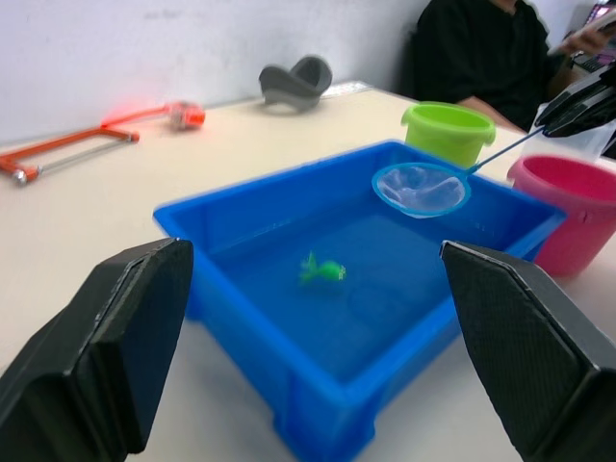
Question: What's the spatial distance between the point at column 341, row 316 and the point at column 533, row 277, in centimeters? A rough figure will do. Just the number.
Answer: 23

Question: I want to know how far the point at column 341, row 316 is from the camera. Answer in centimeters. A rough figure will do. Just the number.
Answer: 30

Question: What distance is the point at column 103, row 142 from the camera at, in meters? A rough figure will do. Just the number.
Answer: 0.58

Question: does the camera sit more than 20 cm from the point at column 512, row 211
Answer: Yep

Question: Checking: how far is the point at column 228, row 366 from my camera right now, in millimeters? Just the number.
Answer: 256

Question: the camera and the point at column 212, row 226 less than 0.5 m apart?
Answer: Yep

